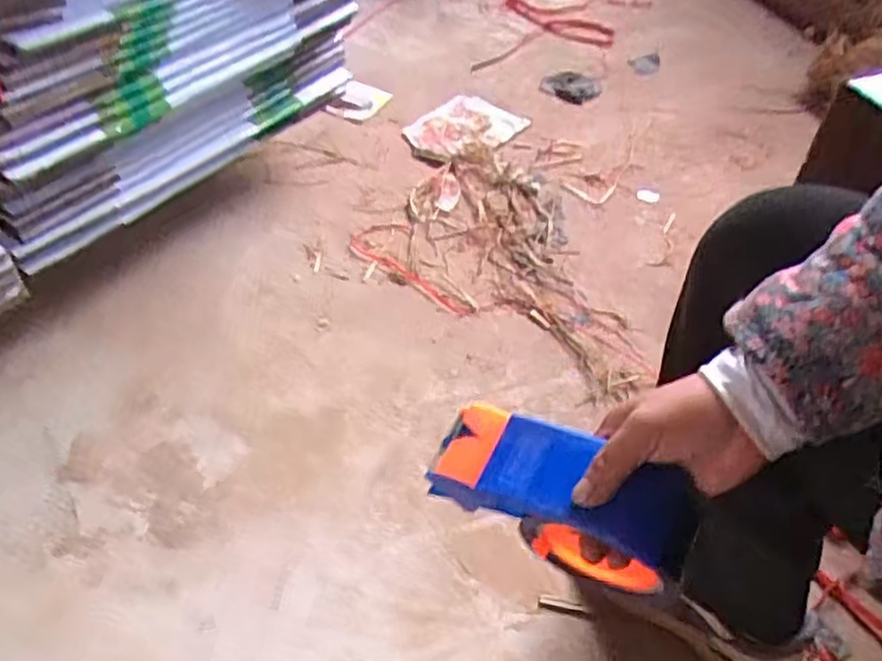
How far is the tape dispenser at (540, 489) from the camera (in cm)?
45.3
